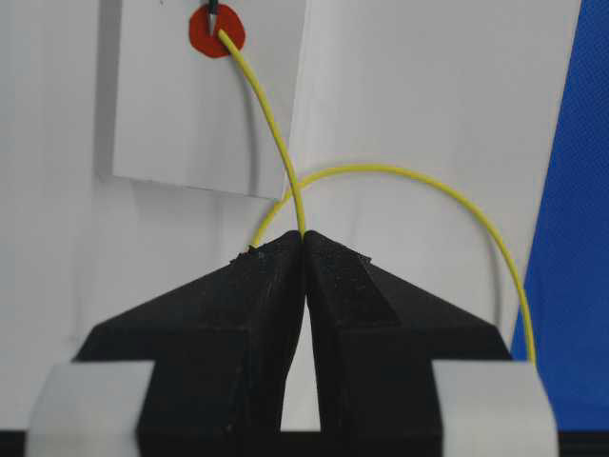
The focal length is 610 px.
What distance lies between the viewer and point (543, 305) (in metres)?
0.231

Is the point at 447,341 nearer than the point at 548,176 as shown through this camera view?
Yes

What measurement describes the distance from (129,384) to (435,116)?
16.5cm

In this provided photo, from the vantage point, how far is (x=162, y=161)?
189 millimetres

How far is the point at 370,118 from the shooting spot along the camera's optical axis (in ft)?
0.678

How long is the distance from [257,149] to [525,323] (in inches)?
4.75

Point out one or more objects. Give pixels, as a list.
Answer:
- solder (277, 134)

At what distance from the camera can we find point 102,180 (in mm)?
203

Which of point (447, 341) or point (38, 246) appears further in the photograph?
point (38, 246)

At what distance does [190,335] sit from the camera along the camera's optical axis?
0.242 ft

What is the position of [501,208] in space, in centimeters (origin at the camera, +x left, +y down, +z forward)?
(-7.5, -0.6, 21.6)

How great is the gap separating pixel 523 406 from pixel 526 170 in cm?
16.5

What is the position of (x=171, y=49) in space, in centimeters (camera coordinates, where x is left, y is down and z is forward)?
(3.7, -5.3, 18.2)

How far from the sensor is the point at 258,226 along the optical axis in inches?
8.25

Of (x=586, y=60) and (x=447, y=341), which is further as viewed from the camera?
(x=586, y=60)

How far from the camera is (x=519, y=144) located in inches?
8.31

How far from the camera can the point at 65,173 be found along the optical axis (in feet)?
0.661

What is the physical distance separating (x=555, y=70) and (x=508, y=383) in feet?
0.552
